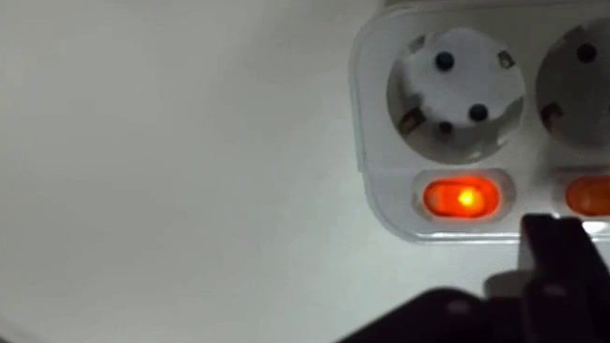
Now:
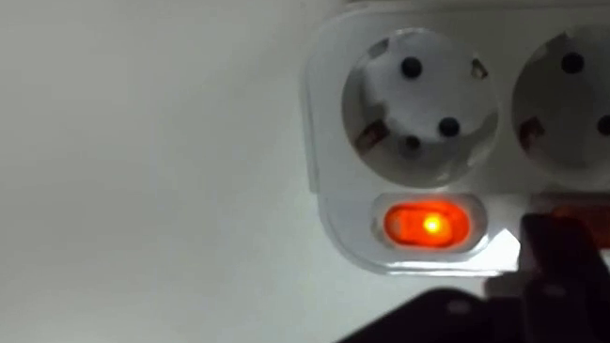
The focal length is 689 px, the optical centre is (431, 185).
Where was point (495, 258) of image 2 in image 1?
hidden
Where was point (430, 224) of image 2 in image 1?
[464, 197]
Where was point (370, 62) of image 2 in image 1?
[409, 57]
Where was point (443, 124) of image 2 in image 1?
[473, 110]
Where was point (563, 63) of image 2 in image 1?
[578, 53]
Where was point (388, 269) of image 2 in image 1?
[426, 239]
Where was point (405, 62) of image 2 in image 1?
[439, 56]
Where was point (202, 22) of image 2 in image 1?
[253, 26]
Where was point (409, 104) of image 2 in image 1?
[442, 93]
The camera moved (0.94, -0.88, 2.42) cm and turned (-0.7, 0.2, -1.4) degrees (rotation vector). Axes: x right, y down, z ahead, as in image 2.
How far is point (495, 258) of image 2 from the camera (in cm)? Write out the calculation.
In image 1: hidden, so can't triangulate
Depth by eye ≈ 18.1 cm
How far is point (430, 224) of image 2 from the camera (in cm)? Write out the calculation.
In image 1: (464, 197)
Lens distortion: small
Corrected for the turn = (464, 197) rotated by (0.7, -0.2, 1.4) degrees = (461, 189)
Parallax in y = 189 − 224 = -35 px
Pixels from centre = 189 − 185 = 4 px
Depth = (focal length × move down − pixels from centre × move ahead) ÷ parallax = (689 × (-0.88) − 4 × 2.42) ÷ (-35) = (-606.32 − 9.68) ÷ (-35) = -616 ÷ (-35) = 17.6 cm
